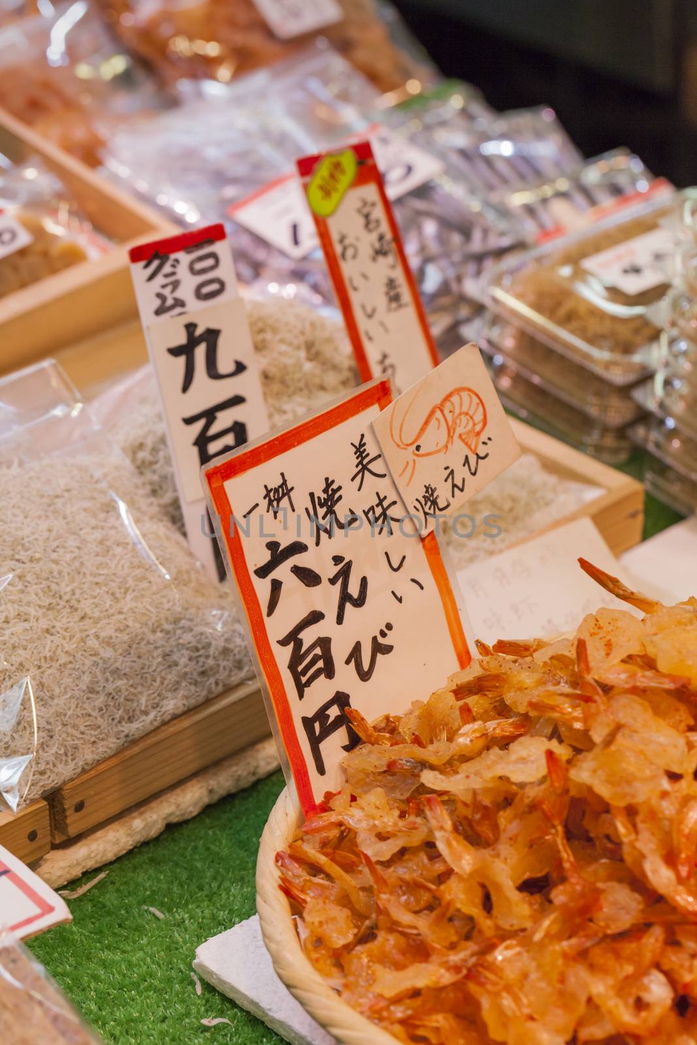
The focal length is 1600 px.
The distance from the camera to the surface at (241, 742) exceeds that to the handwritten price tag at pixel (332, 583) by 12.5 centimeters.
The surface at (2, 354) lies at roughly 106.7 centimeters from the camera.
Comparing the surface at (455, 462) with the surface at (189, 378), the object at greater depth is the surface at (189, 378).
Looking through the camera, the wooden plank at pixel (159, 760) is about 82.0 centimeters away.
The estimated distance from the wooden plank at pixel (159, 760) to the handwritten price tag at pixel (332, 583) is 16.1 centimeters.
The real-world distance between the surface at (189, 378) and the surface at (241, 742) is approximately 19.8 centimeters.
